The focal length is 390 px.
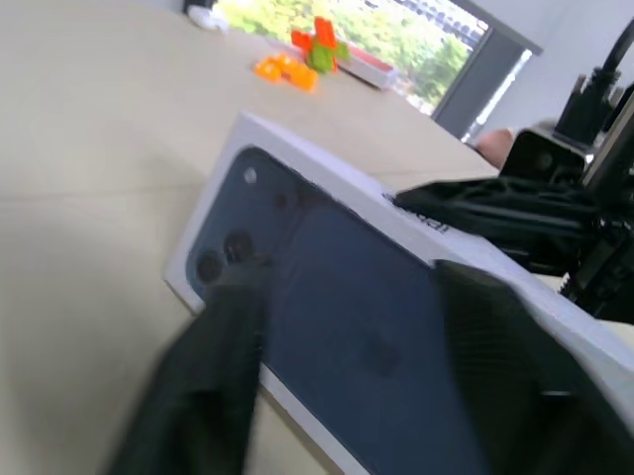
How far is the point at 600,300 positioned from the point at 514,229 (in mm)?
50

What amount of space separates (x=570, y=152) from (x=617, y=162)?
1.32 inches

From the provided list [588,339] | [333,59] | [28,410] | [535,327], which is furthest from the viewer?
[333,59]

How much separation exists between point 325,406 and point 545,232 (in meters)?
0.101

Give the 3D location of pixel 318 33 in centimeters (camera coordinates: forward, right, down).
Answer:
(61.1, -0.1, -32.7)

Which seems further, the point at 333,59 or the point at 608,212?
the point at 333,59

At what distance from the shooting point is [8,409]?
0.132 m

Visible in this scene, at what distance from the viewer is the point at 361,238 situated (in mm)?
131

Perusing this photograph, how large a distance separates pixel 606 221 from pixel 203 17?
1.790ft

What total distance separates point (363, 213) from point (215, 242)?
0.240ft

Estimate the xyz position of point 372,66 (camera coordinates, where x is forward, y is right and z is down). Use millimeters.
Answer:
(695, 96, -310)

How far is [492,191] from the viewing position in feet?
0.443

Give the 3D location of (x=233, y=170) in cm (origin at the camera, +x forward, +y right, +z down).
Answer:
(16.1, -3.6, -2.8)

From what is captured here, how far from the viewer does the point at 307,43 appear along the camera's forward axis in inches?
24.05

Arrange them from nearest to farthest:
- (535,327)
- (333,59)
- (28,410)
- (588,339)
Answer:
1. (535,327)
2. (588,339)
3. (28,410)
4. (333,59)

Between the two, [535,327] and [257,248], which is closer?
[535,327]

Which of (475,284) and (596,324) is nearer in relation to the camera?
(475,284)

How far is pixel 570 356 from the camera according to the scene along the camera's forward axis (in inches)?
2.66

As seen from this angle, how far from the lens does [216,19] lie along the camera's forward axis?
530mm

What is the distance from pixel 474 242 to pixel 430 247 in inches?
0.83

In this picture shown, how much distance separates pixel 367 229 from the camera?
0.421 ft

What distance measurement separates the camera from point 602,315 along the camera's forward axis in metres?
0.147

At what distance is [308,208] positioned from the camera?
14.3 cm
